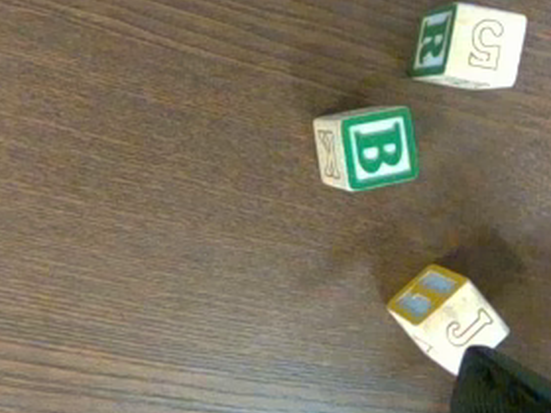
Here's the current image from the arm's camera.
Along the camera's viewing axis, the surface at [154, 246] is 279 mm out.
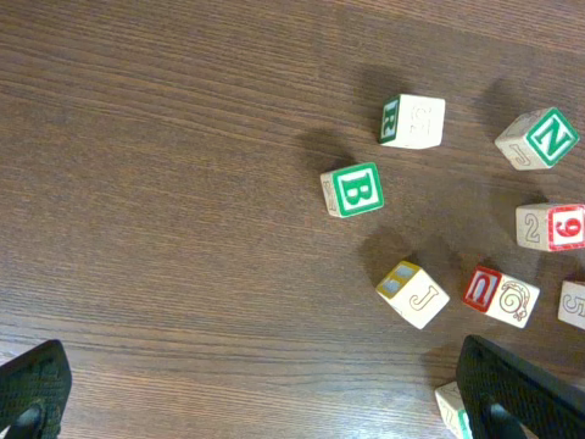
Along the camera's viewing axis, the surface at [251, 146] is 274 mm out.
